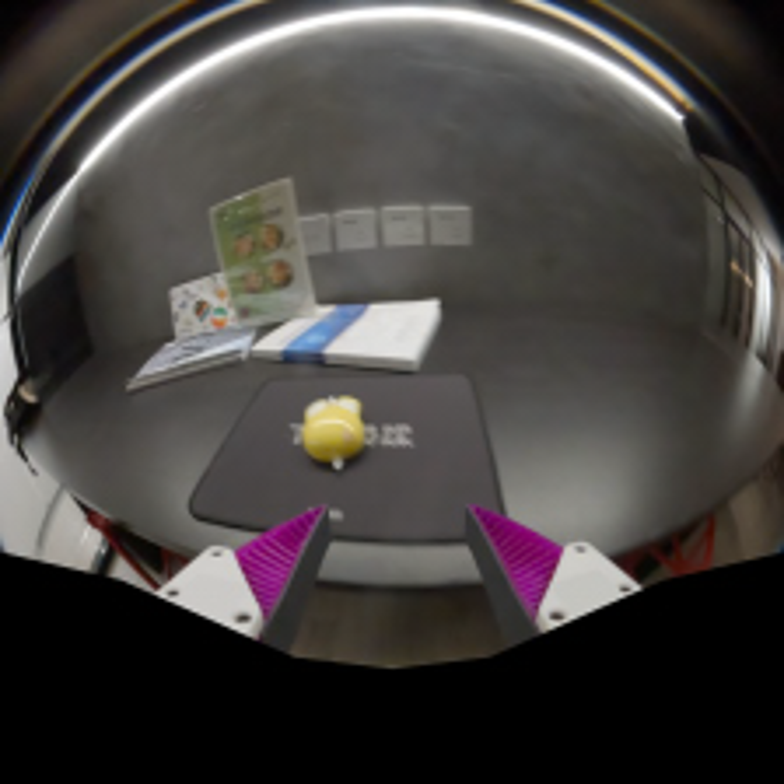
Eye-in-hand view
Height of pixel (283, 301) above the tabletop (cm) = 6
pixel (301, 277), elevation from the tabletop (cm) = 11
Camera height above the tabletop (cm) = 22
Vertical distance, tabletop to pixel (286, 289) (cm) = 9
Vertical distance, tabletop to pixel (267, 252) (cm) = 18
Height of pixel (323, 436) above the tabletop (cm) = 4
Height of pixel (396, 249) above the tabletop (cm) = 14
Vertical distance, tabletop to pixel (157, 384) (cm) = 0
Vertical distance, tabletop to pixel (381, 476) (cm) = 0
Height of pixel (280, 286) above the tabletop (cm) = 10
